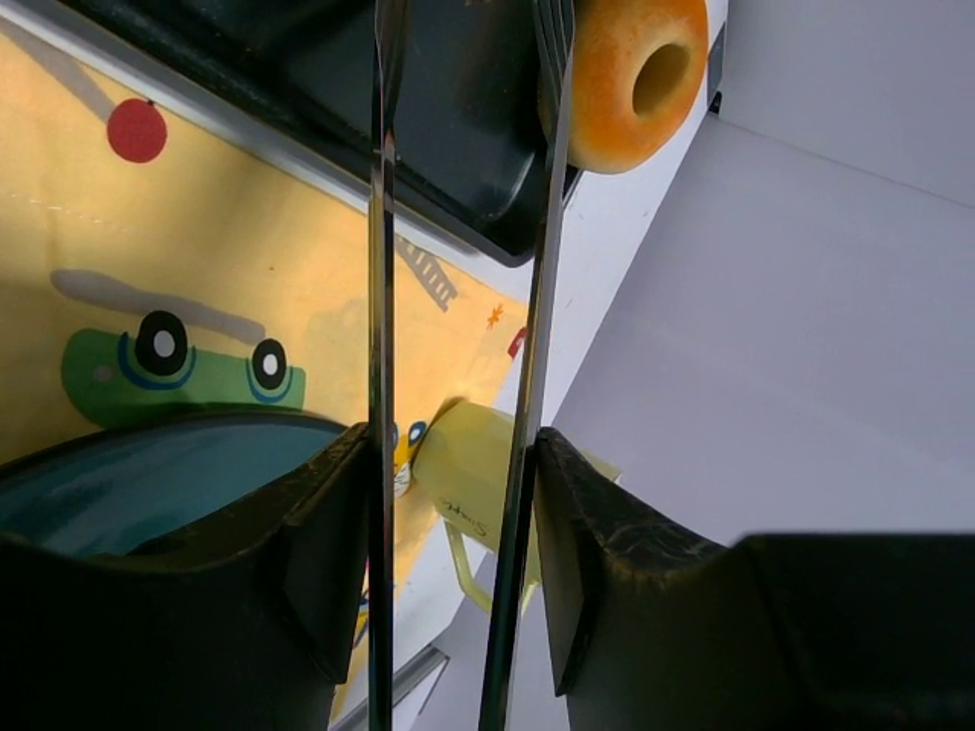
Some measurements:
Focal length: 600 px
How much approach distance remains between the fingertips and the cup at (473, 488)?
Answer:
0.086 metres
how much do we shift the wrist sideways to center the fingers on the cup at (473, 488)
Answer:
right by 0.003 metres
